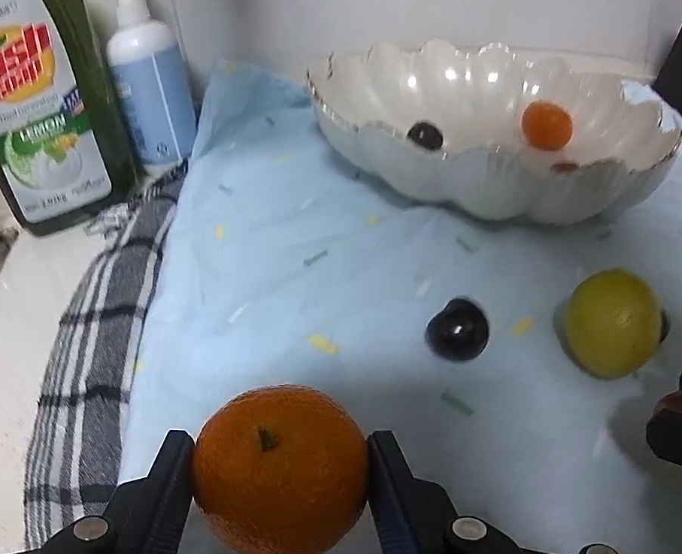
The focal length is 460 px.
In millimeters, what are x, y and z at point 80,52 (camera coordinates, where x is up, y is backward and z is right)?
(164, -260, -174)

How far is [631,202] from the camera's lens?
0.250m

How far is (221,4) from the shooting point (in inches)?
13.92

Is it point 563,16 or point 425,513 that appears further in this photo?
point 563,16

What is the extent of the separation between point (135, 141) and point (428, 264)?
258mm

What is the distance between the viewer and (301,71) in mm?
415

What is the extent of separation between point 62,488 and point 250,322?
119 mm

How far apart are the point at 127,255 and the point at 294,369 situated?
5.42 inches

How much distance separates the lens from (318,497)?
92mm

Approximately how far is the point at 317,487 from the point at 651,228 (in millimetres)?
306

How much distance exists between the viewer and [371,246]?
26.4cm

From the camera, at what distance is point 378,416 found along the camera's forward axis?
0.593 ft

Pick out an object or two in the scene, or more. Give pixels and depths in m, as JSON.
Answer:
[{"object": "round orange mandarin", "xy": [281, 475], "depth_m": 0.092}, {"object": "pale blue speckled cloth", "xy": [285, 280], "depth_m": 0.244}]

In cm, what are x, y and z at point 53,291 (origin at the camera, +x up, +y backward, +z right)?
(-0.6, -26.1, -18.7)

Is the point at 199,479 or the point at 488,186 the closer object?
the point at 199,479

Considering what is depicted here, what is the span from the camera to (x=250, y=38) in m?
0.382

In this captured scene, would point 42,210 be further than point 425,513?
Yes

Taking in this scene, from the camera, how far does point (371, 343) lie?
0.210m
